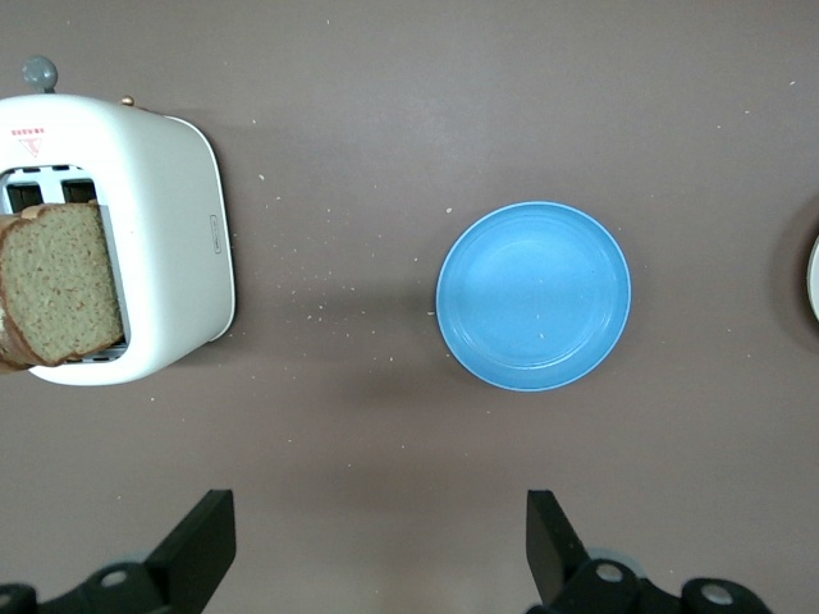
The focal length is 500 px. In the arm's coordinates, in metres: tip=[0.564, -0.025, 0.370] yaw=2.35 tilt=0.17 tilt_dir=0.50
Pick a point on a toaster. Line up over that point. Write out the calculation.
Toaster: pixel (69, 147)
Going straight down, the gripper lands at: (420, 281)
Offset right in the image ≈ -0.243 m
Offset up in the image ≈ 0.131 m
Image right, in the arm's axes = (cos(yaw), sin(yaw)) = (cos(2.35), sin(2.35)) = (-0.703, 0.711)
Image up, in the arm's axes = (-sin(yaw), cos(yaw)) = (-0.711, -0.703)
Move = offset right * image right + offset up * image up = -0.243 * (-0.703, 0.711) + 0.131 * (-0.711, -0.703) = (0.078, -0.265) m
Goal = tip + move = (0.564, -0.025) + (0.078, -0.265) = (0.642, -0.290) m
Distance to move = sqrt(0.078^2 + (-0.265)^2) = 0.276 m
Lined up to begin with (within 0.02 m)? 0.276 >= 0.02, so no
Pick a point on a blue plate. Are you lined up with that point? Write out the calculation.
Blue plate: pixel (532, 282)
Going straight down, the gripper lands at: (420, 281)
Offset right in the image ≈ 0.117 m
Offset up in the image ≈ -0.001 m
Image right, in the arm's axes = (cos(yaw), sin(yaw)) = (cos(2.35), sin(2.35)) = (-0.703, 0.711)
Image up, in the arm's axes = (-sin(yaw), cos(yaw)) = (-0.711, -0.703)
Move = offset right * image right + offset up * image up = 0.117 * (-0.703, 0.711) + (-0.001) * (-0.711, -0.703) = (-0.082, 0.084) m
Goal = tip + move = (0.564, -0.025) + (-0.082, 0.084) = (0.482, 0.059) m
Distance to move = sqrt((-0.082)^2 + 0.084^2) = 0.117 m
Lined up (within 0.02 m)? 0.117 >= 0.02, so no
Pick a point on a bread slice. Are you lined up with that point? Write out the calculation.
Bread slice: pixel (60, 316)
Going straight down, the gripper lands at: (420, 281)
Offset right in the image ≈ -0.241 m
Offset up in the image ≈ 0.018 m (measured in the arm's xy plane; from this camera angle, the point appears below the landing spot)
Image right, in the arm's axes = (cos(yaw), sin(yaw)) = (cos(2.35), sin(2.35)) = (-0.703, 0.711)
Image up, in the arm's axes = (-sin(yaw), cos(yaw)) = (-0.711, -0.703)
Move = offset right * image right + offset up * image up = -0.241 * (-0.703, 0.711) + 0.018 * (-0.711, -0.703) = (0.157, -0.184) m
Goal = tip + move = (0.564, -0.025) + (0.157, -0.184) = (0.721, -0.209) m
Distance to move = sqrt(0.157^2 + (-0.184)^2) = 0.242 m
Lined up (within 0.02 m)? 0.242 >= 0.02, so no
